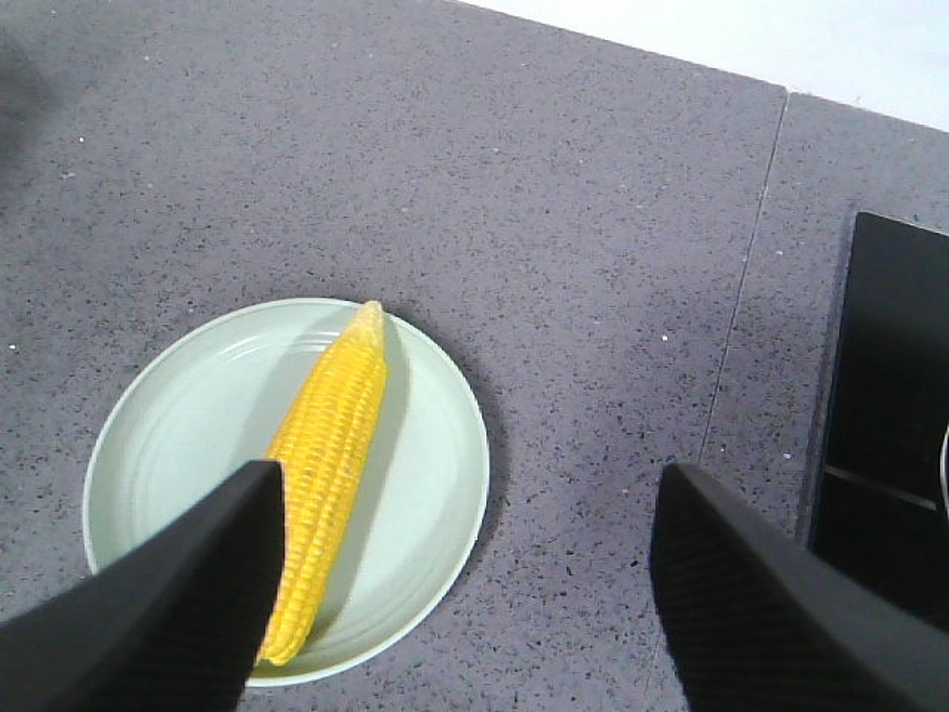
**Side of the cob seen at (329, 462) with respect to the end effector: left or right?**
Left.

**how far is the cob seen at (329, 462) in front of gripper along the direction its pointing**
About 19.5 cm.

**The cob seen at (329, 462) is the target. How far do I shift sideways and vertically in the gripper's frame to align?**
Left by 6.6 cm; down by 10.7 cm.

